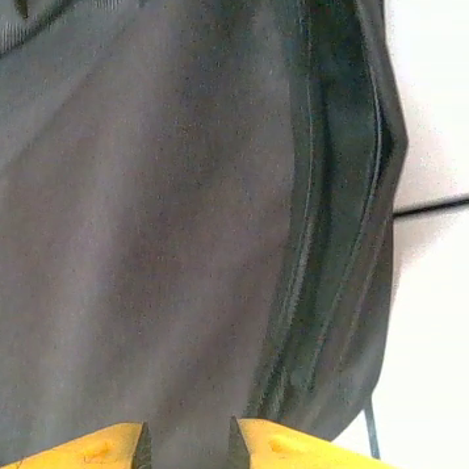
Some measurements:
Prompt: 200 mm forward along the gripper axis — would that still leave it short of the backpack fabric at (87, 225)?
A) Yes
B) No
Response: B

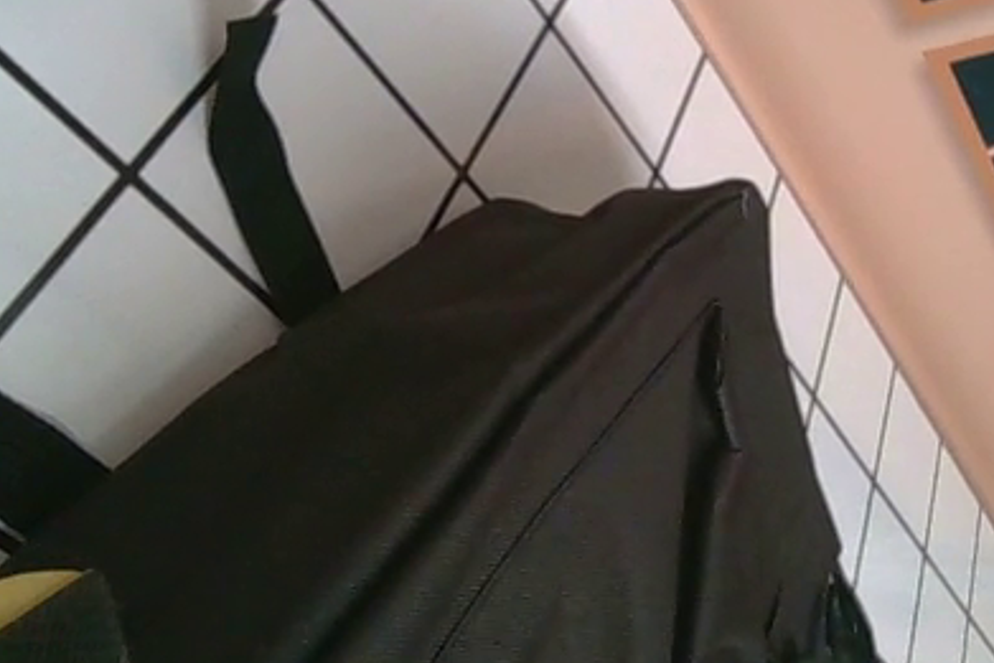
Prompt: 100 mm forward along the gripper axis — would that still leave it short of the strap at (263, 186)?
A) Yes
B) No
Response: A

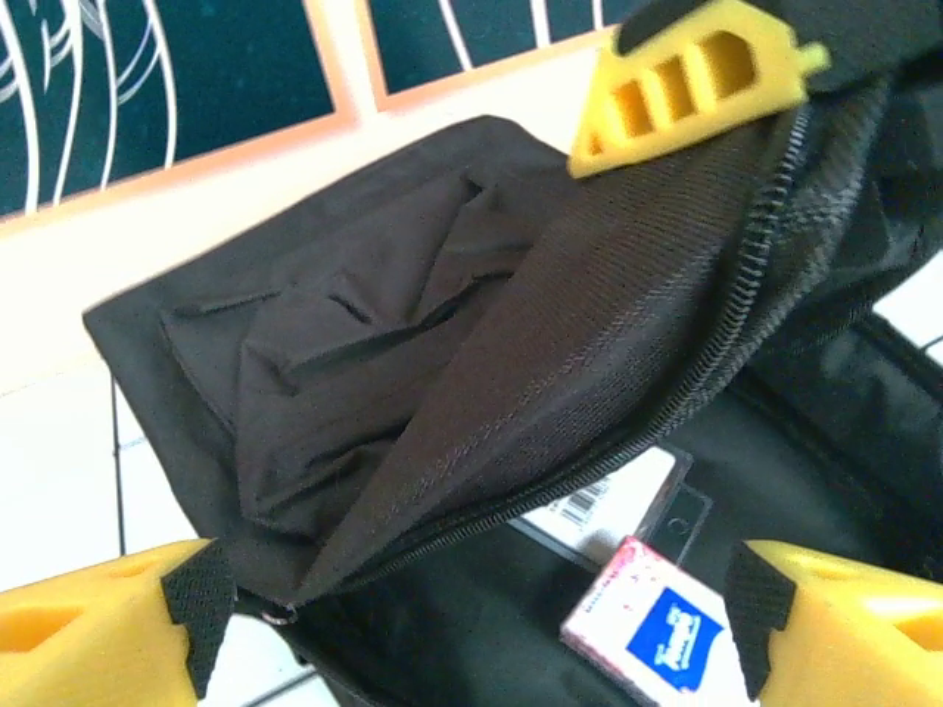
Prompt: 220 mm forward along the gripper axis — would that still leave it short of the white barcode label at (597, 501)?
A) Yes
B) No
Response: B

